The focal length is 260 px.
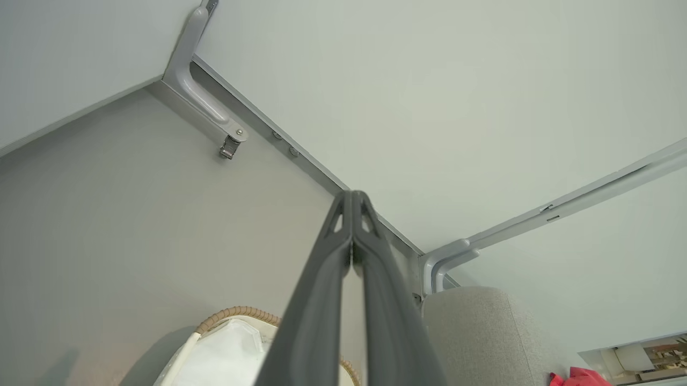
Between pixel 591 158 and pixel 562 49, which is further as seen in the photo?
pixel 591 158

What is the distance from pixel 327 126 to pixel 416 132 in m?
0.239

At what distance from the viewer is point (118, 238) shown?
16.95 inches

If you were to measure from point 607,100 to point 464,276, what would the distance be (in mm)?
718

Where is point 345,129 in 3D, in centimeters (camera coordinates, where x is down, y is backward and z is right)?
(-20.4, -71.7, 0.5)

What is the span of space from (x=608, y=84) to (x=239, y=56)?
0.834 m

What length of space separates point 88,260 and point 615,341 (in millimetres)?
1849

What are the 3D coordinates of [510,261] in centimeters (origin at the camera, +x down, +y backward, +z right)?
(21.2, -92.7, 60.3)

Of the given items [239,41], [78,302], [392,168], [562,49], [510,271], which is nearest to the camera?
[78,302]

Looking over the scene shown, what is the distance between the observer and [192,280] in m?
0.480

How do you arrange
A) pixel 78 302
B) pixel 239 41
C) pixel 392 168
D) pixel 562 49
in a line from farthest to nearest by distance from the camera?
pixel 392 168
pixel 239 41
pixel 562 49
pixel 78 302

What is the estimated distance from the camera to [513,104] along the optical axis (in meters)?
0.591

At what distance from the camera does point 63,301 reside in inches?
13.57

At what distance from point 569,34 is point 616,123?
248mm

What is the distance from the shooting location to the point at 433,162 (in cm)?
73.2

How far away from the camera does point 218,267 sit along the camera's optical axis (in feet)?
1.721

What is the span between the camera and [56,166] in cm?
41.3

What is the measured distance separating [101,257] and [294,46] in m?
0.570

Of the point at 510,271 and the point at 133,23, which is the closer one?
the point at 133,23

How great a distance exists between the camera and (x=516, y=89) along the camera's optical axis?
56.7 centimetres

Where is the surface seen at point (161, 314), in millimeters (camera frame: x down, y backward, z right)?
(184, -420, -302)

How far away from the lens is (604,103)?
538 mm

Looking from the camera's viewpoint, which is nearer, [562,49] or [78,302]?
[78,302]
